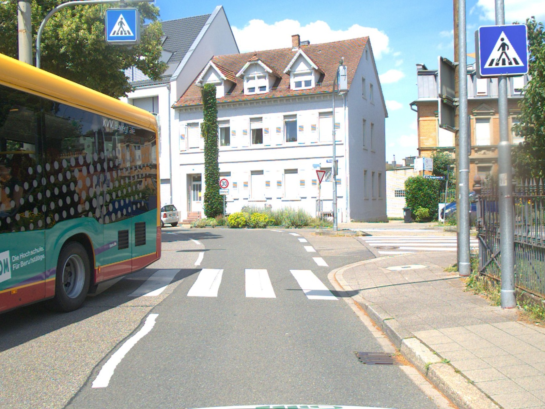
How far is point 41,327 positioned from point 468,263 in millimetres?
7140

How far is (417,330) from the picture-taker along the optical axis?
6351mm

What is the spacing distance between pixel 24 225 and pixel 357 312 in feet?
15.0

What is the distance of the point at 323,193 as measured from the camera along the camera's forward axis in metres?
37.5

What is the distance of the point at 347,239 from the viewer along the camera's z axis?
1951 cm

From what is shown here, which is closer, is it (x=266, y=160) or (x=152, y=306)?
(x=152, y=306)

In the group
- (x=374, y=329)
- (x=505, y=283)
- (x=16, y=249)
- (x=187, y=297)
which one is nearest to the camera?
(x=16, y=249)

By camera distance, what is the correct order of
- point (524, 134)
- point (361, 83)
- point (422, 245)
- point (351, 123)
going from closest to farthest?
point (524, 134), point (422, 245), point (351, 123), point (361, 83)

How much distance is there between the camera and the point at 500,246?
308 inches

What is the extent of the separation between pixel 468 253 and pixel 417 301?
2529 mm

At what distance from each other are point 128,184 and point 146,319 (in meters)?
3.49

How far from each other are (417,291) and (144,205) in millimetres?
4899

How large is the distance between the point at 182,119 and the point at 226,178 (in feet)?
31.2

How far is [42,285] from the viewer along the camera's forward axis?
22.4ft

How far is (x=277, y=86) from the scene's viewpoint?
39286 mm

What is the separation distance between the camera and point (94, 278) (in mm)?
8302

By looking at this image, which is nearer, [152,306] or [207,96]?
[152,306]

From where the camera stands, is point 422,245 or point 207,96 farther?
point 207,96

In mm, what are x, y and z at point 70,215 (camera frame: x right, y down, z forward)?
(-2767, 149, 7523)

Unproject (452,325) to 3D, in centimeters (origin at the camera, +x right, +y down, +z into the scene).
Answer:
(206, 132, 631)

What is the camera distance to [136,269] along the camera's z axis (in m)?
9.55

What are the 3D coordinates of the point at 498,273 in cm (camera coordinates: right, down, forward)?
(324, 94, 790)

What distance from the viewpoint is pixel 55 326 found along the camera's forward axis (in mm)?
6795
